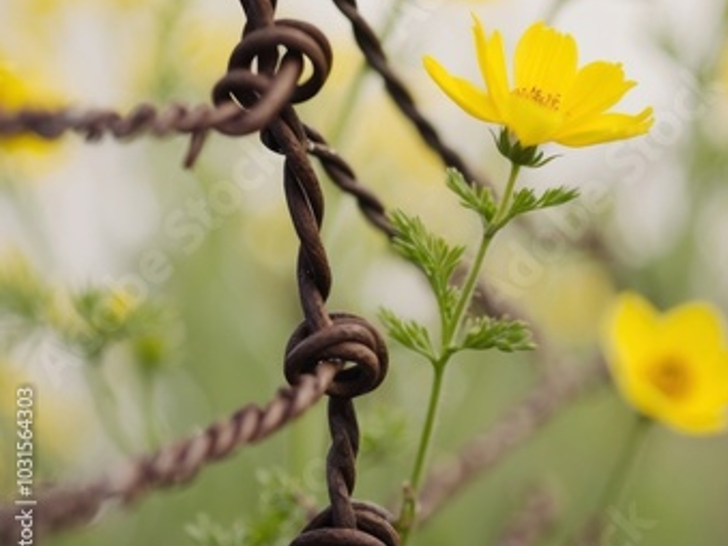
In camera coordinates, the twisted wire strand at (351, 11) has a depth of 315 mm.
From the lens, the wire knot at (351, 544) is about 292 mm away.
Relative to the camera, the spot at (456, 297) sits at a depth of 320 mm.
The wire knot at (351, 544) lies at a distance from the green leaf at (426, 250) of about 53 mm.
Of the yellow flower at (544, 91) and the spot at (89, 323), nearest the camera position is the yellow flower at (544, 91).
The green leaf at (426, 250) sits 318 mm from the camera.
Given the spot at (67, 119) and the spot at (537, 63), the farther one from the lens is the spot at (537, 63).
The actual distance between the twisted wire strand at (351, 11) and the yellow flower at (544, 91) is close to 40 mm.
